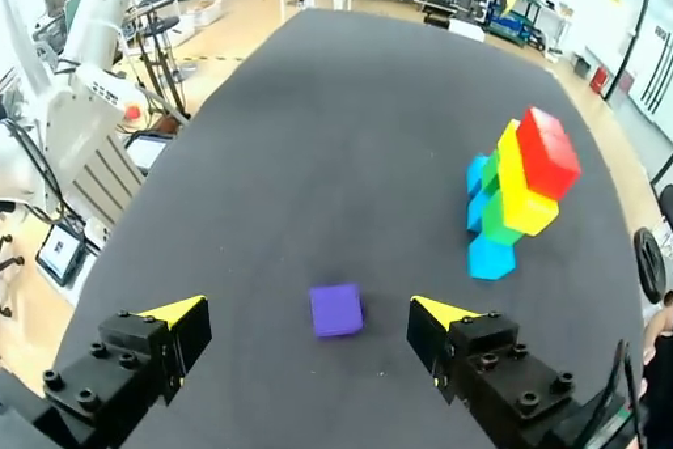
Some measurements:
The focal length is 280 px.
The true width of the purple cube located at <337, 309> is 3.1 cm.
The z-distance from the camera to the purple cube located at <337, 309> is 16.1 cm.
